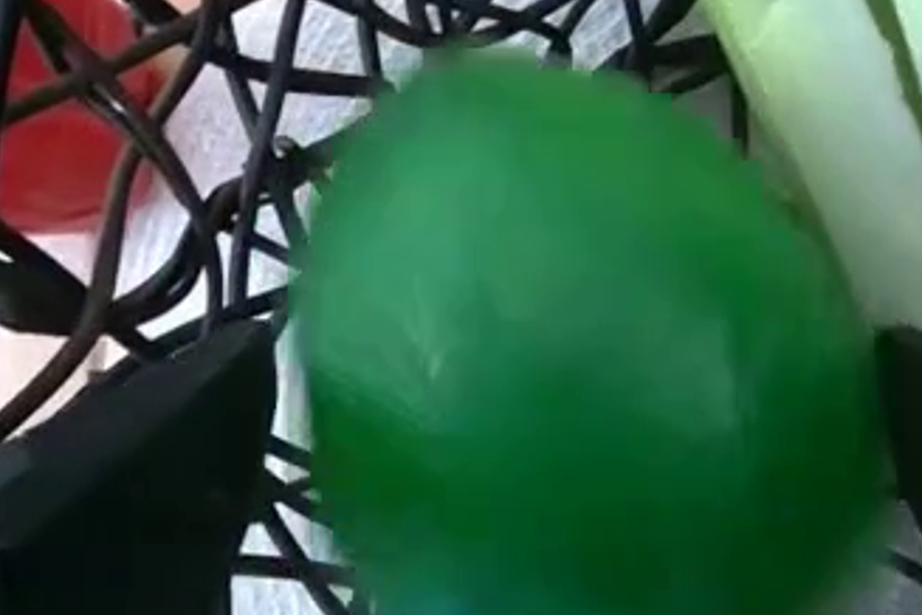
To get my fingers lined up with the round green fruit at 573,277, which way and how far do I move sideways?
Answer:
Left 3 mm
Work out how far the round green fruit at 573,277 is from the camera's viewpoint.
[1] 19 mm
[2] 89 mm
[3] 41 mm
[4] 190 mm
Answer:
2
How far do you have to raise or lower the gripper, in its own frame, to point straight at the round green fruit at 573,277?
Answer:
Up 18 mm
